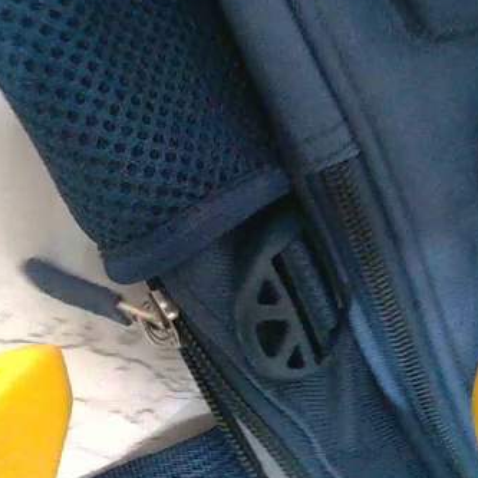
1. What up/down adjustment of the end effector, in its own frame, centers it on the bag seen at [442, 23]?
up 0.046 meters
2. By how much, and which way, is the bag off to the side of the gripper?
right 0.038 meters
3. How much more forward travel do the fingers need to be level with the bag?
0.063 meters
